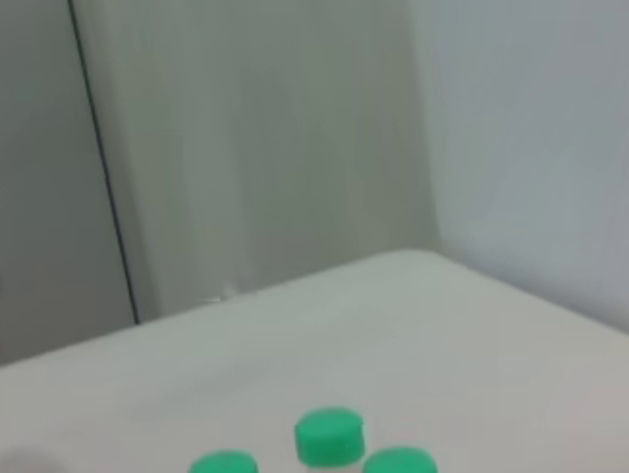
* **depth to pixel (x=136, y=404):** 0.70 metres
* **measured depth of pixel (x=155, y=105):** 1.82 metres
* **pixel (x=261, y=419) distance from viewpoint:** 0.66 metres
